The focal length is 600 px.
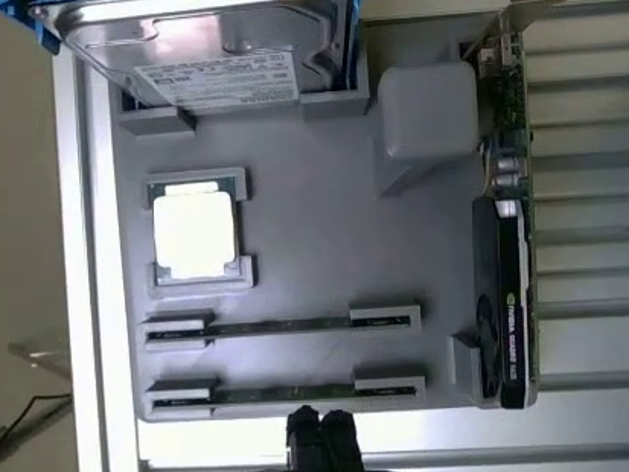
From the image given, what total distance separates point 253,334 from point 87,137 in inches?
5.98

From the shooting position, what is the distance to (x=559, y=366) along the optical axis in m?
0.330

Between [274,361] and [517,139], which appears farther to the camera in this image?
[274,361]

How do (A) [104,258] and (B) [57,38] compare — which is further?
(A) [104,258]

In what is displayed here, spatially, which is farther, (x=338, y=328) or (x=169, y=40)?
(x=338, y=328)

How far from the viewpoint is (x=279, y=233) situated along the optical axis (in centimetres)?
32.5

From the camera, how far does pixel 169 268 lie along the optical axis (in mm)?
317

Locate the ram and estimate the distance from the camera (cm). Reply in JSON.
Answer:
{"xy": [285, 387], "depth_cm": 32.2}

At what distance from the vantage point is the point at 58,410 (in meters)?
0.648

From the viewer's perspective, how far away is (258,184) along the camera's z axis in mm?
326

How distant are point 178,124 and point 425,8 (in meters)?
0.148

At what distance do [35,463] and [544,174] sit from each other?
1212 mm

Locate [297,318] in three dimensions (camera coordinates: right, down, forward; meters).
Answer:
(-0.009, 0.045, 0.323)

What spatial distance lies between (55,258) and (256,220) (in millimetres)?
1002

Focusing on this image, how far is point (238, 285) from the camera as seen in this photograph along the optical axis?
0.316 m

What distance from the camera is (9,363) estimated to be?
3.890 ft

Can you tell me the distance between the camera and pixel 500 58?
10.07 inches

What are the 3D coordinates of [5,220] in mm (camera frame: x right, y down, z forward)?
(-639, -34, 1199)
